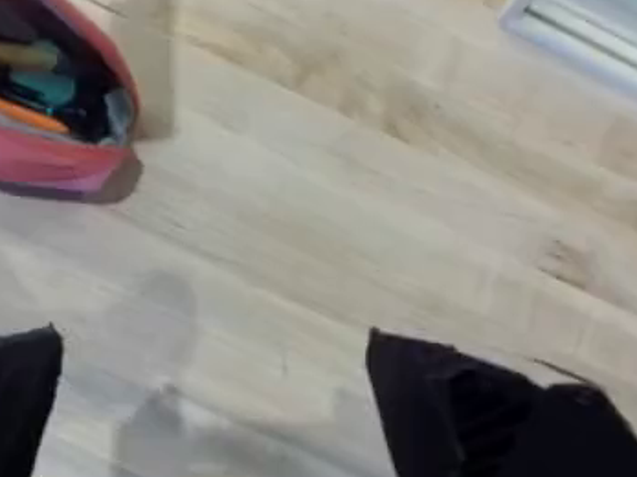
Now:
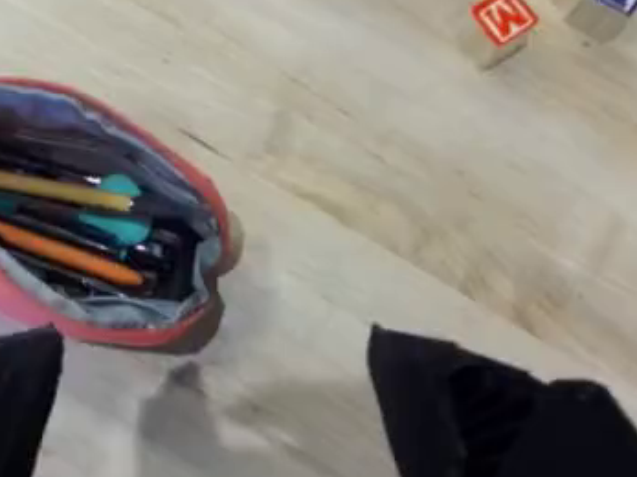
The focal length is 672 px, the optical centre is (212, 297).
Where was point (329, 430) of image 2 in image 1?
[243, 237]
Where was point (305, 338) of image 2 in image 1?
[214, 163]
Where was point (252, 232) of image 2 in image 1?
[158, 78]
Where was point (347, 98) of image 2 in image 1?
out of view
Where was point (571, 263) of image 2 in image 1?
[427, 81]
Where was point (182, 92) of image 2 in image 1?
out of view
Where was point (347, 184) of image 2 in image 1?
[235, 32]
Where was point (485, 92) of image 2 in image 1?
out of view
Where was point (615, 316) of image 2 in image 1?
[466, 120]
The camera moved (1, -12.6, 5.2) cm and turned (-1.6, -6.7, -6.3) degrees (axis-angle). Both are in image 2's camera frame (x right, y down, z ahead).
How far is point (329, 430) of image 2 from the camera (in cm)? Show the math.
In image 1: (243, 237)
Lens distortion: small
Corrected for the turn = (243, 237) rotated by (1.6, 6.7, 6.3) degrees = (330, 225)
Disparity in y = 225 - 430 = -205 px
Pixels from centre = 225 - 297 = -72 px
Depth = (focal length * move down - pixels from centre * move ahead) / disparity = (672 * (-12.6) - (-72) * 5.2) / (-205) = (-8467.2 - (-374.4)) / (-205) = -8092.8 / (-205) = 39.5 cm
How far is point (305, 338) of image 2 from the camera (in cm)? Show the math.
In image 1: (214, 163)
Lens distortion: small
Corrected for the turn = (214, 163) rotated by (1.6, 6.7, 6.3) degrees = (309, 148)
Disparity in y = 148 - 338 = -190 px
Pixels from centre = 148 - 297 = -149 px
Depth = (focal length * move down - pixels from centre * move ahead) / disparity = (672 * (-12.6) - (-149) * 5.2) / (-190) = (-8467.2 - (-774.8)) / (-190) = -7692.4 / (-190) = 40.5 cm
